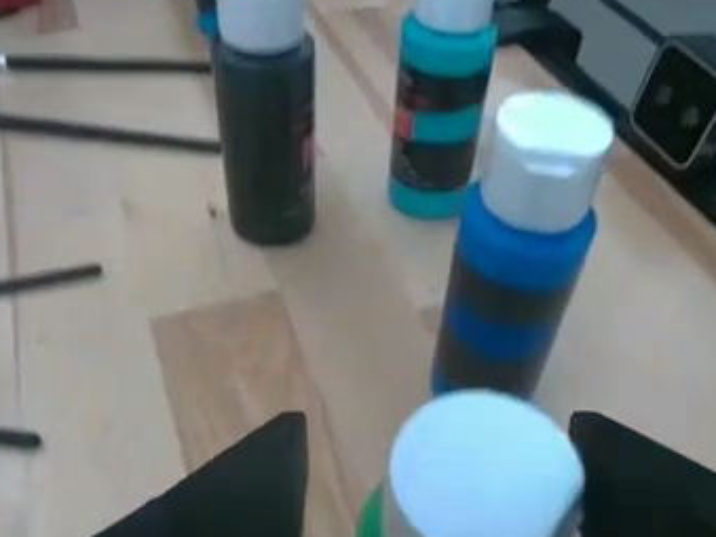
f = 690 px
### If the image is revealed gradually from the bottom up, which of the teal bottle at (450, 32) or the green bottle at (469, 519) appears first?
the green bottle

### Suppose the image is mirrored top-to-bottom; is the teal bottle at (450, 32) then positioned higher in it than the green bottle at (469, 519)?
no

